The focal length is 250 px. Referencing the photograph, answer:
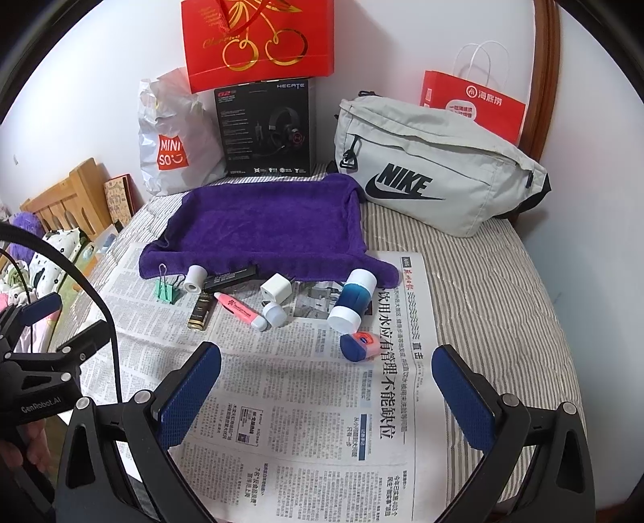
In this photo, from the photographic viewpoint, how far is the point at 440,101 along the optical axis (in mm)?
366

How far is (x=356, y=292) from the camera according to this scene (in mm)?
279

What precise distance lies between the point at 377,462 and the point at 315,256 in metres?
0.246

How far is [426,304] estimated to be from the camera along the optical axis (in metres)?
0.301

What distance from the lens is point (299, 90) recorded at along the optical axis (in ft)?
1.275

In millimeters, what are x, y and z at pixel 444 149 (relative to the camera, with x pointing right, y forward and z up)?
(193, 339, 204)

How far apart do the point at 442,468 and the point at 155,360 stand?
342 millimetres

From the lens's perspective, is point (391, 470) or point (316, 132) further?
point (316, 132)

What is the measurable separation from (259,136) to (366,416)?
54.6cm

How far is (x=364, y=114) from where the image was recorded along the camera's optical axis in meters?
0.372

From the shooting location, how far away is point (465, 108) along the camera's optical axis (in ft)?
1.185

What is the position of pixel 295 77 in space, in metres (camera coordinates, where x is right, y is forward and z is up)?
(-0.062, 0.368, 0.381)

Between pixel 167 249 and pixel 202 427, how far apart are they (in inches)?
11.32

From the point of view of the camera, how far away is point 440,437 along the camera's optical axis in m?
0.192

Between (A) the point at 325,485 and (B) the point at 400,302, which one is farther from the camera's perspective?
(B) the point at 400,302

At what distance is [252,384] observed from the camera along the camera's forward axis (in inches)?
9.11

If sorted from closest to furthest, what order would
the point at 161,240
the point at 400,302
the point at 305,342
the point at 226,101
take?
the point at 305,342 → the point at 400,302 → the point at 161,240 → the point at 226,101

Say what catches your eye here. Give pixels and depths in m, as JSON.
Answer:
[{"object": "bottle", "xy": [352, 299], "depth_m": 0.273}]
